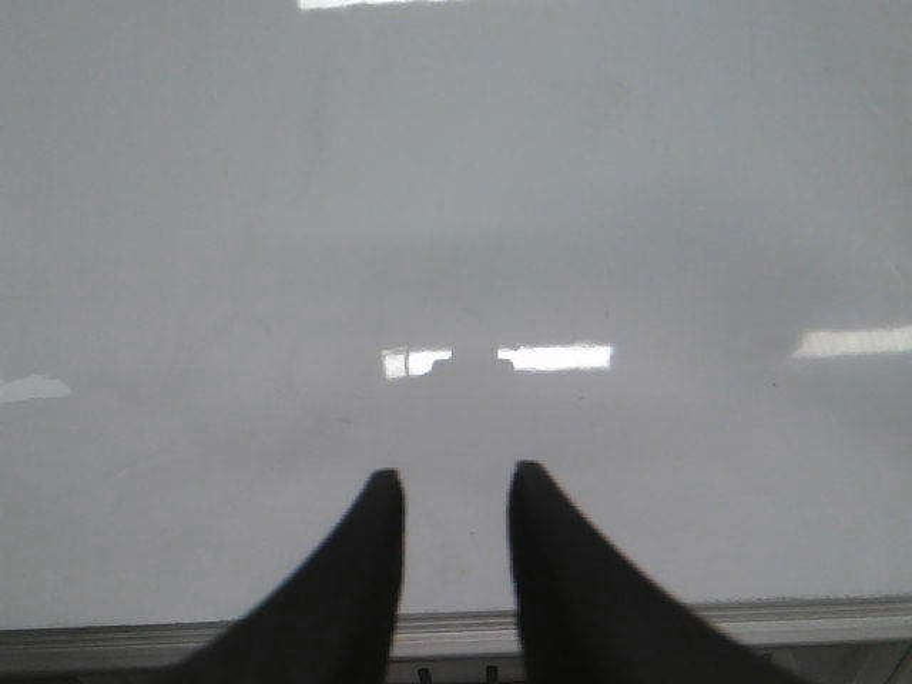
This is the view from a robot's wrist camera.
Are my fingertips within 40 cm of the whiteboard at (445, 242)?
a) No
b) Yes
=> b)
